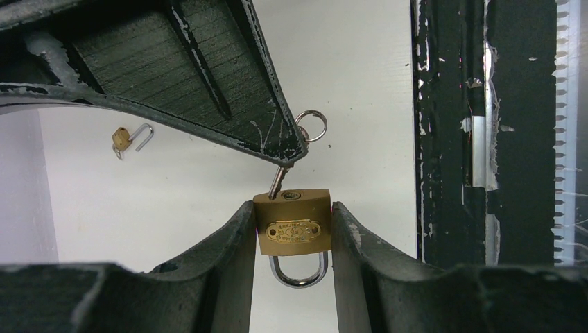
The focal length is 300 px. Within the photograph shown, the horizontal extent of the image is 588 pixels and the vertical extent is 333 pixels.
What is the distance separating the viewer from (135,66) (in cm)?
9.8

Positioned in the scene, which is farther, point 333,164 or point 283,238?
point 333,164

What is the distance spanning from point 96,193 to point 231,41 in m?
0.567

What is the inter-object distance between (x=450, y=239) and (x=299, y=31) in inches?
11.27

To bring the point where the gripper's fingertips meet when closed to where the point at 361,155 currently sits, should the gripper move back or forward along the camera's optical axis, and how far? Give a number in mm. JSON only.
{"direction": "forward", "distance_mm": 190}

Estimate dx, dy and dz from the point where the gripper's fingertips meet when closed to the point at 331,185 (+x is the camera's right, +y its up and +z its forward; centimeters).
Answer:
(4.1, -0.3, 20.9)

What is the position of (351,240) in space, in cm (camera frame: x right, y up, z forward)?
(1.6, -2.3, 9.4)

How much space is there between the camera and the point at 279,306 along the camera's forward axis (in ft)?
1.338

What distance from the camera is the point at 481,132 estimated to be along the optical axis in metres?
0.287

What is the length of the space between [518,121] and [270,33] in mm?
284

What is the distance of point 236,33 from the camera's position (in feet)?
0.352

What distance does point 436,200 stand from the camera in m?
0.312

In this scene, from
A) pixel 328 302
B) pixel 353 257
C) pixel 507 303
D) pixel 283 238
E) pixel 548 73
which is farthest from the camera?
pixel 328 302

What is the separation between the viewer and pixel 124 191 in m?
0.513

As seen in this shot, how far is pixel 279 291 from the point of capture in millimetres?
405

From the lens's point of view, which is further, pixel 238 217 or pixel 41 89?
pixel 238 217

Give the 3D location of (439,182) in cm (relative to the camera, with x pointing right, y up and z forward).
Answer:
(14.5, -1.6, 30.9)

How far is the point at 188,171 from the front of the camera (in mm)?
448

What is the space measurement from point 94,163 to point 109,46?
543 mm

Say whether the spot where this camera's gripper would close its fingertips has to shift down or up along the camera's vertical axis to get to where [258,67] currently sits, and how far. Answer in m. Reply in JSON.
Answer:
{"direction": "up", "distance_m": 0.056}

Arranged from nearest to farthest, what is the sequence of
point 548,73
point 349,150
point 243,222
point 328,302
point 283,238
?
1. point 243,222
2. point 283,238
3. point 548,73
4. point 349,150
5. point 328,302

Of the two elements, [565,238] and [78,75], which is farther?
[565,238]

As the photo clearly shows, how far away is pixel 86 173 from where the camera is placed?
1.811 ft

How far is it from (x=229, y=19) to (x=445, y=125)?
260mm

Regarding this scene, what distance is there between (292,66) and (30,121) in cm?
58.9

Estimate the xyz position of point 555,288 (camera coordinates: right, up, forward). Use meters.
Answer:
(0.028, -0.013, 0.032)

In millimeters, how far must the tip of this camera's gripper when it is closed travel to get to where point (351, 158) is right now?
207
